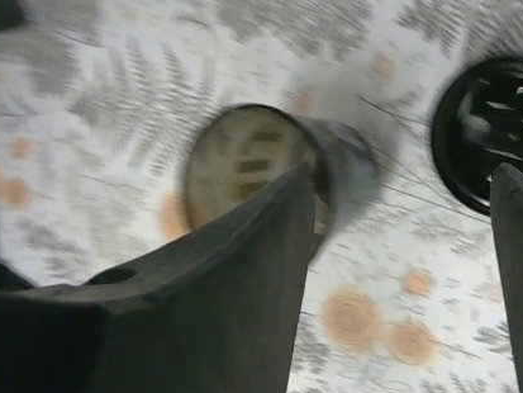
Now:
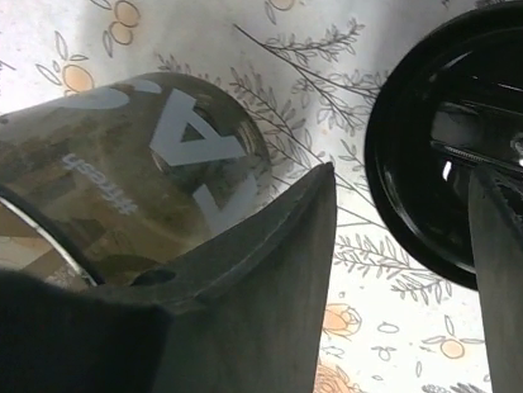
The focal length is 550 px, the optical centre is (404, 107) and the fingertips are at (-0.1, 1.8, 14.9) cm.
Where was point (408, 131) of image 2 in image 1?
[449, 136]
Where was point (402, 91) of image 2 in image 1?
[444, 117]
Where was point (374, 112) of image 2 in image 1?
[432, 133]
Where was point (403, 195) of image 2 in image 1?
[457, 176]
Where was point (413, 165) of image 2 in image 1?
[456, 155]
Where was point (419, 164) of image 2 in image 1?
[460, 154]
